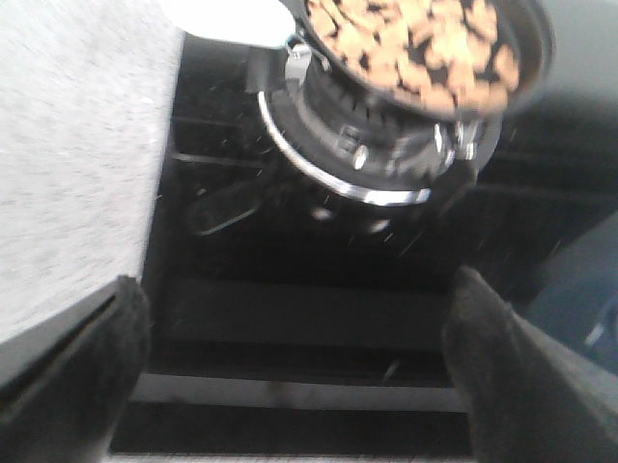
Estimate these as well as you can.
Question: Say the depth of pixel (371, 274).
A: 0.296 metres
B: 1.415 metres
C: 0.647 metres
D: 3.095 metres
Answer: A: 0.296 metres

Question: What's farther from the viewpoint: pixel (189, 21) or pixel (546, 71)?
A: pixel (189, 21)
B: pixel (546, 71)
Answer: B: pixel (546, 71)

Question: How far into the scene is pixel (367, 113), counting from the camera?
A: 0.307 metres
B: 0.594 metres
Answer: A: 0.307 metres

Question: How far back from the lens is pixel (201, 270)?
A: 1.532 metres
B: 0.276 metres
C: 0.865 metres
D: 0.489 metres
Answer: B: 0.276 metres

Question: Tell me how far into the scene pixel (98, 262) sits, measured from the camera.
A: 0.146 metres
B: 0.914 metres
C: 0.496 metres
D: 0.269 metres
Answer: D: 0.269 metres

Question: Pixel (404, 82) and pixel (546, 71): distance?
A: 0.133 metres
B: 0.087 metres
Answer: B: 0.087 metres

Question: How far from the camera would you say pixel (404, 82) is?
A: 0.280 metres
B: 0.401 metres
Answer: A: 0.280 metres

